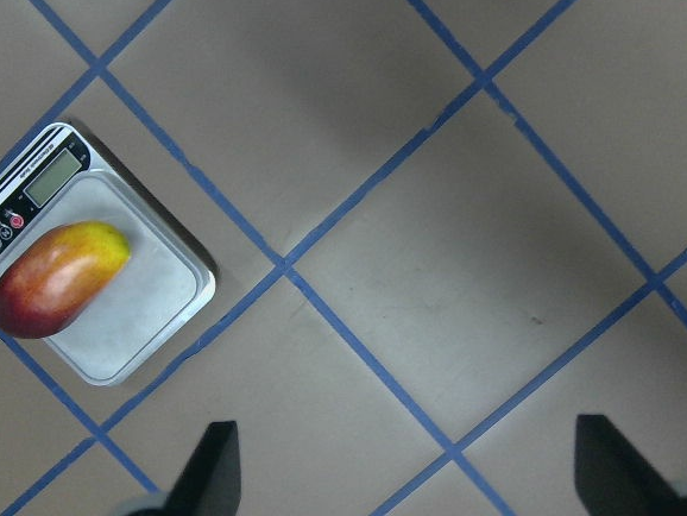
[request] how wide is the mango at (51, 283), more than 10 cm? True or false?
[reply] false
